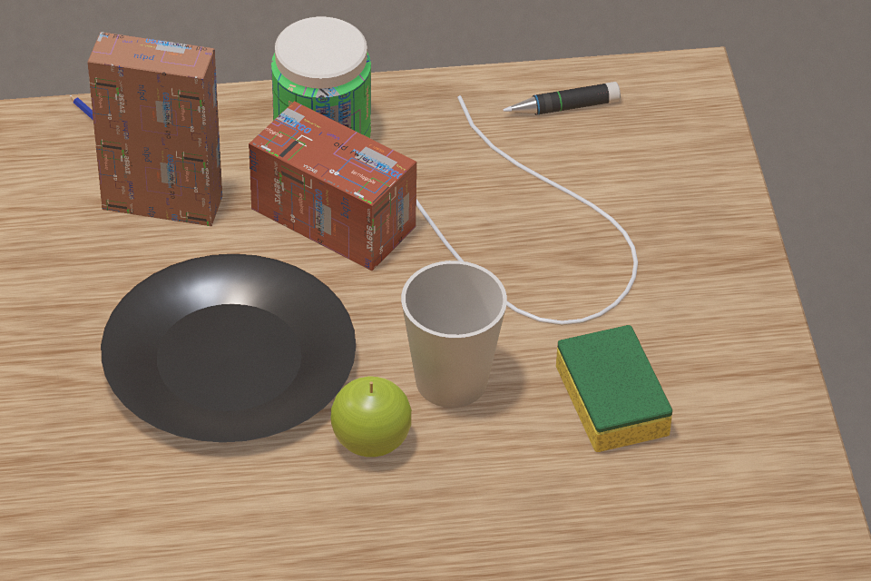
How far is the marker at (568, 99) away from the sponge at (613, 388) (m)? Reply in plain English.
As the crow flies, the marker at (568, 99) to the sponge at (613, 388) is 0.34 metres.
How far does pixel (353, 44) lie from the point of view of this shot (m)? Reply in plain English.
Pixel (353, 44) appears at a camera distance of 2.27 metres.
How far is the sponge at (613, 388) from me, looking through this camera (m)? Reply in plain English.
The sponge at (613, 388) lies at roughly 2.11 metres from the camera.
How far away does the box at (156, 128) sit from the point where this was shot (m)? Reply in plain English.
The z-distance from the camera to the box at (156, 128) is 2.20 metres.
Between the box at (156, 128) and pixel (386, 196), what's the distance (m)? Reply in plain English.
The estimated distance from pixel (386, 196) to the box at (156, 128) is 0.19 metres.
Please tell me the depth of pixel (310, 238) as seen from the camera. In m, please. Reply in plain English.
By my estimate, pixel (310, 238) is 2.26 metres from the camera.
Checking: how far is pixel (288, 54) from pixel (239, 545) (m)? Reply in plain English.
Pixel (288, 54) and pixel (239, 545) are 0.44 metres apart.
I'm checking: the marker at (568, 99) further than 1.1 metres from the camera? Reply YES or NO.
YES.
